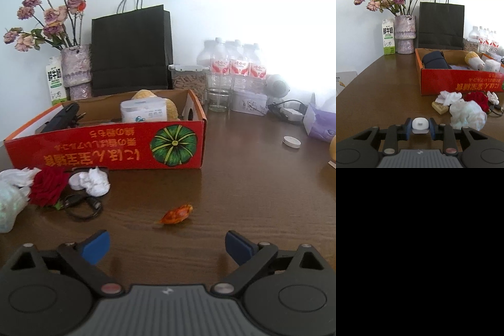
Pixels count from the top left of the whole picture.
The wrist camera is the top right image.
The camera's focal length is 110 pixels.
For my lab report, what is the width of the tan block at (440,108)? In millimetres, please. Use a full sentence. The estimated width of the tan block at (440,108) is 20 mm.
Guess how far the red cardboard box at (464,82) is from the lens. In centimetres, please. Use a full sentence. The estimated depth of the red cardboard box at (464,82) from the camera is 24.1 cm.
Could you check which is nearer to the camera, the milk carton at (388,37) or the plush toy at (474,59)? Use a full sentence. The nearer to the camera, of the milk carton at (388,37) and the plush toy at (474,59), is the plush toy.
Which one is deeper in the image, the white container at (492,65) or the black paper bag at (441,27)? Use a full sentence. Of the black paper bag at (441,27) and the white container at (492,65), the more distant from the viewpoint is the black paper bag.
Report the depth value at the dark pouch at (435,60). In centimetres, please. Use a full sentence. From the viewpoint of this photo, the dark pouch at (435,60) is 30.1 cm away.
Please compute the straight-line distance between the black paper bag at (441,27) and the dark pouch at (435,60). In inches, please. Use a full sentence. Measured in 3D, the distance from the black paper bag at (441,27) to the dark pouch at (435,60) is 13.2 in.
